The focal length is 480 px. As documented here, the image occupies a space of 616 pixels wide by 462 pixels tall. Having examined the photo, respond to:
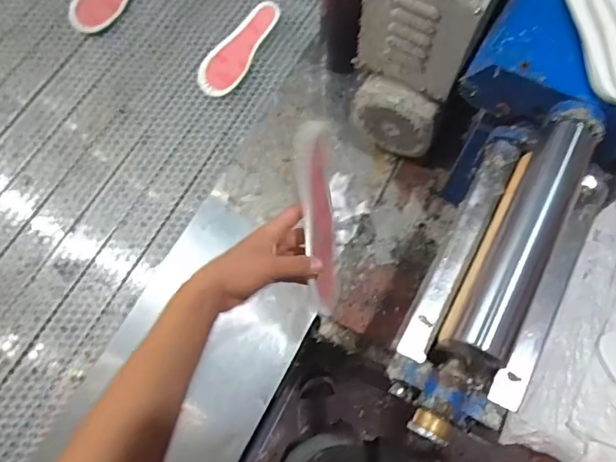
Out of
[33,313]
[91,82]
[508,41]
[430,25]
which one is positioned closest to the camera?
[508,41]

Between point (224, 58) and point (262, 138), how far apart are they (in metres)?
0.19

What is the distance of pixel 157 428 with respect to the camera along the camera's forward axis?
16.24 inches

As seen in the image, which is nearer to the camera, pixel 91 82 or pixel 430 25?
pixel 430 25

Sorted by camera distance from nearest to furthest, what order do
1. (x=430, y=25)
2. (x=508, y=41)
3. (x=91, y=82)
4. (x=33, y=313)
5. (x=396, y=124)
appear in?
(x=508, y=41), (x=430, y=25), (x=396, y=124), (x=33, y=313), (x=91, y=82)

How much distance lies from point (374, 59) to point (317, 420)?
103.9cm

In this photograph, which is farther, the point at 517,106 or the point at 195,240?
the point at 195,240

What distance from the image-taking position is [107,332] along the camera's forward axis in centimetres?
76.5

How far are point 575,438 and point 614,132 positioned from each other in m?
0.43

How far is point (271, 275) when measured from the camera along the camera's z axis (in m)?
0.50

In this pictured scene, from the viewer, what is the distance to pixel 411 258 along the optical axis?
29.79 inches

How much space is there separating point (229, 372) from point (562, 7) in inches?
25.24

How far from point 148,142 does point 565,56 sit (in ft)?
2.22

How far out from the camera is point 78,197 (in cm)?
85.9

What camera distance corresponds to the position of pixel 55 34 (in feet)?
3.08

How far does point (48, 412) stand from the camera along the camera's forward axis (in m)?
0.73

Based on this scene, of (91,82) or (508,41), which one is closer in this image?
(508,41)

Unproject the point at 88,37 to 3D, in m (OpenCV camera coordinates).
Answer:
(-0.402, -0.357, 0.932)

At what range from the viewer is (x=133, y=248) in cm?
82.5

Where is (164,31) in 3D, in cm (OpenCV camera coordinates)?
(-26.8, -37.8, 93.9)

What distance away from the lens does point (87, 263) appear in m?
0.82

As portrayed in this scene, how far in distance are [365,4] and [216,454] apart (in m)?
0.62

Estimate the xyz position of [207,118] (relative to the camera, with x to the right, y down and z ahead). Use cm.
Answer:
(-17.7, -20.2, 88.5)
